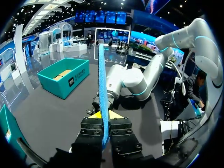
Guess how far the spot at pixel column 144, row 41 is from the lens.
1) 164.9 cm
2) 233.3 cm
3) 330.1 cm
1
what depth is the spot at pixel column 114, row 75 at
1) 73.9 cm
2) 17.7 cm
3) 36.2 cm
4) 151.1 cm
3
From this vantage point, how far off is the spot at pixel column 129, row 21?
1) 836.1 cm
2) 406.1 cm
2
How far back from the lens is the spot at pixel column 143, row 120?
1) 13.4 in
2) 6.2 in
1
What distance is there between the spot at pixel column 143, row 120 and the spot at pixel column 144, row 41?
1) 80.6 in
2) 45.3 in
1
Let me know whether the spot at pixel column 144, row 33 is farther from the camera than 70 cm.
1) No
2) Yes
2
